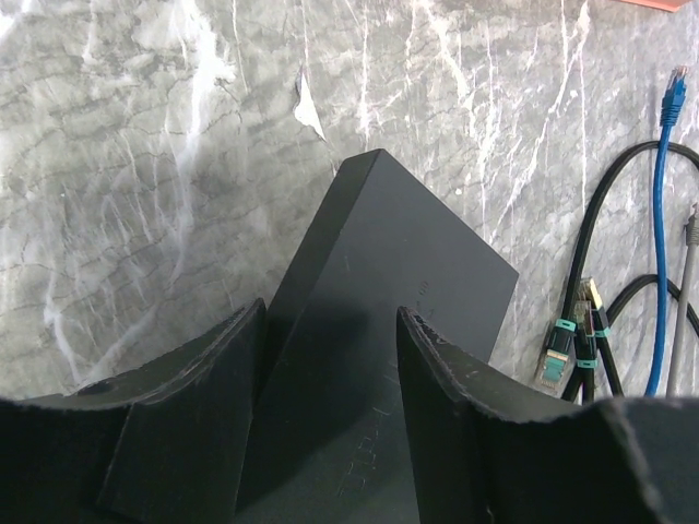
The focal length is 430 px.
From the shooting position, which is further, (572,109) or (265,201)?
(572,109)

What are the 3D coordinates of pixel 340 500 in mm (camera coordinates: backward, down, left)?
(-150, 84, 3)

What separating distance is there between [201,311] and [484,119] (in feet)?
0.574

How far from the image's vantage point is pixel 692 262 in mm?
397

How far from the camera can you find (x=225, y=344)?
10.5 centimetres

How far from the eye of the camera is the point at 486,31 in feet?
0.745

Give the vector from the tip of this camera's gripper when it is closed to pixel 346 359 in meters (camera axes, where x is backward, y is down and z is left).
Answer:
(0.001, 0.015, -0.005)

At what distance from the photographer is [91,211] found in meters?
0.127

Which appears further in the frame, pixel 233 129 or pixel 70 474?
pixel 233 129

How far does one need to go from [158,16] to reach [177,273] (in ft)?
0.273

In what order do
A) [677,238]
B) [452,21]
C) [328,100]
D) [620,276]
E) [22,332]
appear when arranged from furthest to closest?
[677,238] → [620,276] → [452,21] → [328,100] → [22,332]

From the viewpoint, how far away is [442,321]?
176mm

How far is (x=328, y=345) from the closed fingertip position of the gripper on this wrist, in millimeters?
11

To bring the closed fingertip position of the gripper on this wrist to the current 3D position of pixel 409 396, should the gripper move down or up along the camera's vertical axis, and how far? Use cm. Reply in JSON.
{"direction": "down", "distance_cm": 1.9}

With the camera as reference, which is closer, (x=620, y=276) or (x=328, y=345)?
(x=328, y=345)

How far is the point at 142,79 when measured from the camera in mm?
134

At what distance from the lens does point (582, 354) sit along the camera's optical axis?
273mm

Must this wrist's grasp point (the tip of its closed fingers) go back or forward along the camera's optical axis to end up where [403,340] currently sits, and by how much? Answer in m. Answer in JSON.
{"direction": "back", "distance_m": 0.018}

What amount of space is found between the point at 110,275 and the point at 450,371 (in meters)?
0.105

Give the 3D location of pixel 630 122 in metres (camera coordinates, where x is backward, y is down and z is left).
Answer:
(-0.325, -0.109, -0.217)

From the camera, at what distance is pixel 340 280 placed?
0.476 feet

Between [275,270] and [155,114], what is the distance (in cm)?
6.6

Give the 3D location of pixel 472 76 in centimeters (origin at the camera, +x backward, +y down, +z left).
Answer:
(-22.1, -9.8, -6.5)

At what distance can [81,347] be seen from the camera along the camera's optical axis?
12.7cm

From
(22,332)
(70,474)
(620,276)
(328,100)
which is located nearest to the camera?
(70,474)

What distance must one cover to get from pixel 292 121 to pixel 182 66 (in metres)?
0.042

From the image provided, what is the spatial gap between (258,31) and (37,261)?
10.7 centimetres
